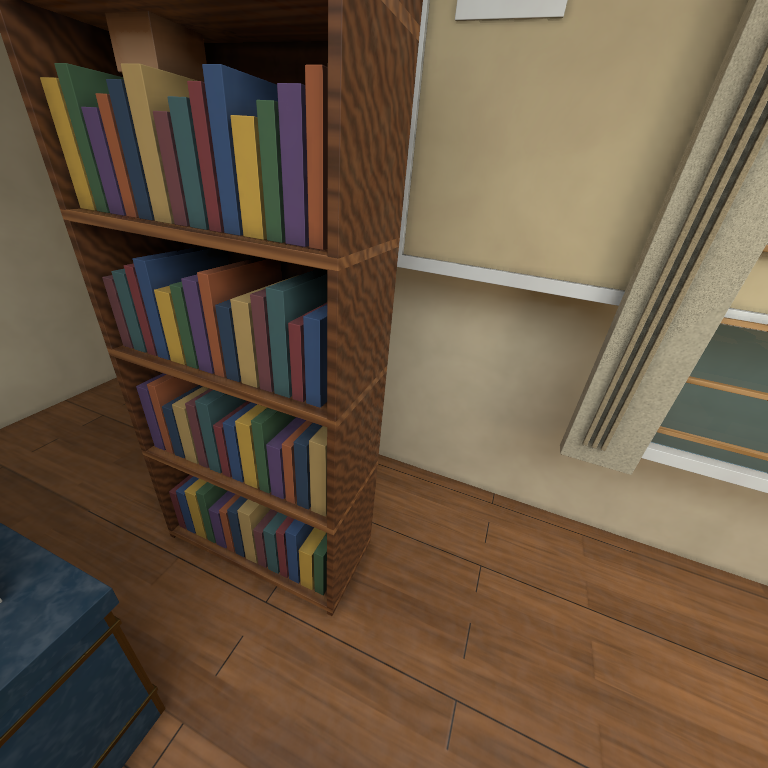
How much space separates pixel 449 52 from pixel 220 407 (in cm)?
126.5

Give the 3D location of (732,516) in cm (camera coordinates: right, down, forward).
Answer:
(151.0, 57.4, 157.1)

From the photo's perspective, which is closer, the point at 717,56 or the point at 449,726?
the point at 717,56

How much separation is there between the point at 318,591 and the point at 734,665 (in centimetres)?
158.4

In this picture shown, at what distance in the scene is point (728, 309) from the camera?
104.3cm

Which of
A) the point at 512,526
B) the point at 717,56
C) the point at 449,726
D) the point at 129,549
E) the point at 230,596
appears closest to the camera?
the point at 717,56

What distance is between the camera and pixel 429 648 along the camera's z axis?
4.335 feet

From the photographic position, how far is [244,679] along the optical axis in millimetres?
1199

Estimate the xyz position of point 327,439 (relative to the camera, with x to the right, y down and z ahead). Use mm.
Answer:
(-149, 146, 956)

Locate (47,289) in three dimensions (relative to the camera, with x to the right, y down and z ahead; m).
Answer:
(-2.004, -0.563, 2.159)

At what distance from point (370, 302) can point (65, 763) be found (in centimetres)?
128.1

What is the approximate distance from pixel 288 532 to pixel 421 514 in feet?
2.527

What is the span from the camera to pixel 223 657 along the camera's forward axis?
4.089 feet

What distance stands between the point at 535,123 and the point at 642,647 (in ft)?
6.122

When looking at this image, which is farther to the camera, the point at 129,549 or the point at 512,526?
the point at 512,526

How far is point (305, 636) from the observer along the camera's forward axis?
132.2cm

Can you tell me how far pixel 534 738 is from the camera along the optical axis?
3.710ft

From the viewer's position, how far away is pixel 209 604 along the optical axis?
1.389 metres

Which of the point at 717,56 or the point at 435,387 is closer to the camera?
the point at 717,56

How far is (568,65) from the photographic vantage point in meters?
0.954

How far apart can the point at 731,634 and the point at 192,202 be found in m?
2.392

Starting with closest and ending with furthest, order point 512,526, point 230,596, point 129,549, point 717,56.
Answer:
point 717,56, point 230,596, point 129,549, point 512,526

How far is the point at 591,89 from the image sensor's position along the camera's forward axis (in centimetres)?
95.8
